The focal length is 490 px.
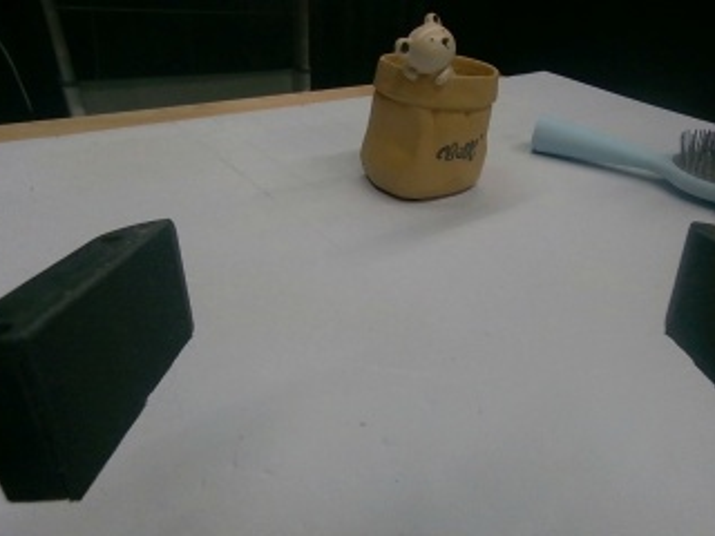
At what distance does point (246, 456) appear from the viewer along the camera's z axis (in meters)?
0.16

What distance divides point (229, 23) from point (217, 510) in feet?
5.83

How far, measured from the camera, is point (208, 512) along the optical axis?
5.53 inches

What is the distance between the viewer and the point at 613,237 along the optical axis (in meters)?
0.29

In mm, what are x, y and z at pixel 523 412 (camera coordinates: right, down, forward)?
(61, 53, 173)

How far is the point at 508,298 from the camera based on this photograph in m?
0.23

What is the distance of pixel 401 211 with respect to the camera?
0.985 ft

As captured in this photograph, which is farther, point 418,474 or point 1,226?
point 1,226

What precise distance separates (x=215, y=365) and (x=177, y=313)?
107 mm

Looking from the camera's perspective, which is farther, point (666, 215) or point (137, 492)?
point (666, 215)

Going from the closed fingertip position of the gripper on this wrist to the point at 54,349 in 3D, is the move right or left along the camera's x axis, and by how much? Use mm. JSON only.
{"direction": "left", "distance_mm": 50}

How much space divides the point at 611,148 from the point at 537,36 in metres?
0.64

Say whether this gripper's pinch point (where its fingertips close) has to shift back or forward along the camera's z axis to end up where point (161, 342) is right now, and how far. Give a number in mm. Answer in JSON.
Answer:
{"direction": "back", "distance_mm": 25}

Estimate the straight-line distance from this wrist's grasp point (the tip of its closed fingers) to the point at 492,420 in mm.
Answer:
92

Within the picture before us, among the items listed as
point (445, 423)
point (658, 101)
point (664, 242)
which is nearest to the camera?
point (445, 423)

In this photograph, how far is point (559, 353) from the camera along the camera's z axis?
0.20m

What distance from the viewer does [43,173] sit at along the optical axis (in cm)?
31.4

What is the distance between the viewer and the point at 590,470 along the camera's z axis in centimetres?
15.4

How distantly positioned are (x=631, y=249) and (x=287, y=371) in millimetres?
217

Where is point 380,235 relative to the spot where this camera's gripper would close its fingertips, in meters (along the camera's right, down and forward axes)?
(-0.002, -0.014, 0.166)

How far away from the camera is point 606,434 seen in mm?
166

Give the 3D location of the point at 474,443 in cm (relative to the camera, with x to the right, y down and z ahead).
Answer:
(4.0, 6.0, 16.1)

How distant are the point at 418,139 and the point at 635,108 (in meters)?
0.41

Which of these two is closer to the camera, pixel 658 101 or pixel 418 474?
pixel 418 474

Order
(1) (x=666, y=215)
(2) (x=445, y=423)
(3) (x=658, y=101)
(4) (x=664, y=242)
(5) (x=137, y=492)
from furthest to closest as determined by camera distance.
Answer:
(3) (x=658, y=101) > (1) (x=666, y=215) > (4) (x=664, y=242) > (2) (x=445, y=423) > (5) (x=137, y=492)

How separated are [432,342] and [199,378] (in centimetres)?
9.1

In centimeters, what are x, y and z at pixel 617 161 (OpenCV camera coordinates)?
(20.9, -8.5, 37.0)
